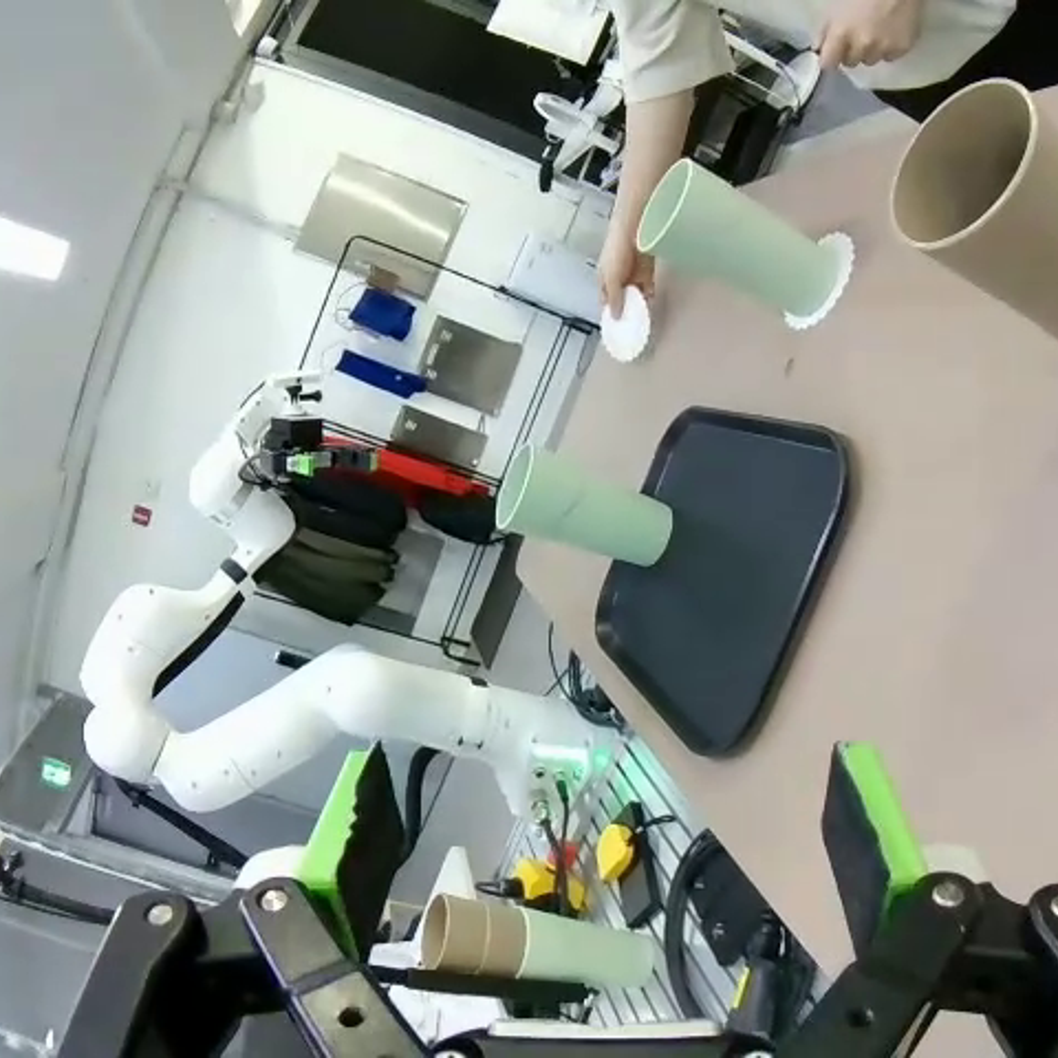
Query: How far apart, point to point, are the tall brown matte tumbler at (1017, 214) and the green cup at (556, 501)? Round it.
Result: 51 cm.
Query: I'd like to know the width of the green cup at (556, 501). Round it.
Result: 7 cm.
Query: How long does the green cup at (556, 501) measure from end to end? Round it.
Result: 17 cm.
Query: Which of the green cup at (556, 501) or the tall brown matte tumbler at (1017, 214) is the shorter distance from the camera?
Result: The tall brown matte tumbler.
